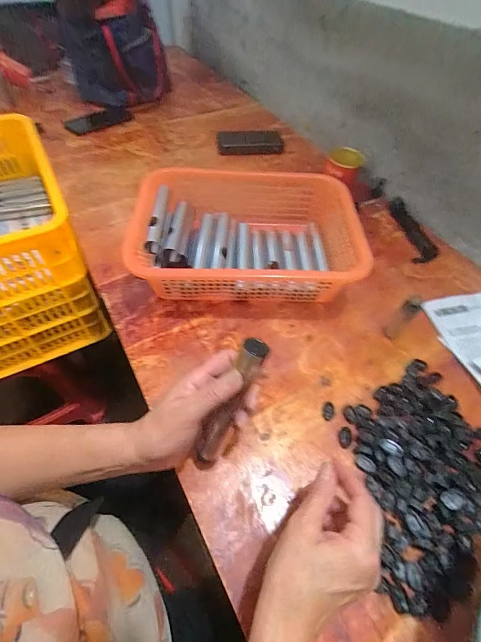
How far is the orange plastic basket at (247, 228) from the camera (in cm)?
52.9
